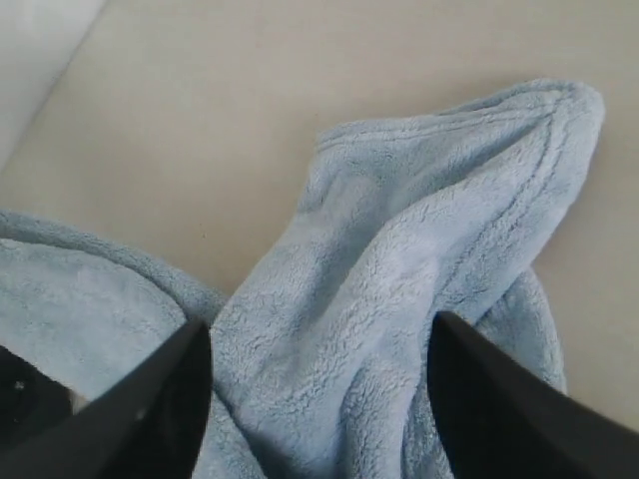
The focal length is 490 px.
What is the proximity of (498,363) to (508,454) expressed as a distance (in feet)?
0.084

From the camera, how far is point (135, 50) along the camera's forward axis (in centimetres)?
64.2

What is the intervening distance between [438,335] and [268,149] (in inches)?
12.33

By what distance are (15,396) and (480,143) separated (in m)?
0.442

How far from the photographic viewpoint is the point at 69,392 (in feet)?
1.452

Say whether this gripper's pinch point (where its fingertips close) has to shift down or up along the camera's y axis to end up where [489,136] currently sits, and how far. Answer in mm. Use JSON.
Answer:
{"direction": "up", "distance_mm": 79}

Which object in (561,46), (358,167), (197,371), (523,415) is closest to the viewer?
(523,415)

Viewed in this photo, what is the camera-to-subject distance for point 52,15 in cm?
71.5

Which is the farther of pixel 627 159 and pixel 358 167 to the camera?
pixel 358 167

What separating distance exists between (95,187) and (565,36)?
0.490 m

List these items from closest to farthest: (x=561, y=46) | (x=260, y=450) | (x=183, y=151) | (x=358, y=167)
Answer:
(x=260, y=450)
(x=561, y=46)
(x=358, y=167)
(x=183, y=151)

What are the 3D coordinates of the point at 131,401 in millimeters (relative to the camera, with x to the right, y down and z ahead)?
(-29, 29, 78)

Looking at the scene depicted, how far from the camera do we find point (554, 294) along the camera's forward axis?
0.236 meters

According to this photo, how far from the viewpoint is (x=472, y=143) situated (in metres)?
0.284

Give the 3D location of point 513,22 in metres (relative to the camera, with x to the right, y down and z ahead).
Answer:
(0.123, -0.123, 0.310)

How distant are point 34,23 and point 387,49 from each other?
589 mm

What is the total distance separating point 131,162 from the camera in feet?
1.759

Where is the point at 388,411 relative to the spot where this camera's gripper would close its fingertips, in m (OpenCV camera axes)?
(0.032, 0.054, 0.100)

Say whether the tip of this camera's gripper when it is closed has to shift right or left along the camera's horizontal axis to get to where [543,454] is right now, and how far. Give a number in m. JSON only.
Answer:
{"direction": "right", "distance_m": 0.031}

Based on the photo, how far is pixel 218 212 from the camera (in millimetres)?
411

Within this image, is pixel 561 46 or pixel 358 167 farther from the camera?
pixel 358 167

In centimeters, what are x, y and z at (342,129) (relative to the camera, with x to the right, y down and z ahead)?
(1.8, -6.5, 35.8)

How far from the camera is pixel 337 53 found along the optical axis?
1.314 feet

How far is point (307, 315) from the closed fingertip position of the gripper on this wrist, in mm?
145

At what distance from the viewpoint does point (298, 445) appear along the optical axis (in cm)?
22.9

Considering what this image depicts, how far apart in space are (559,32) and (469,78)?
0.054 meters
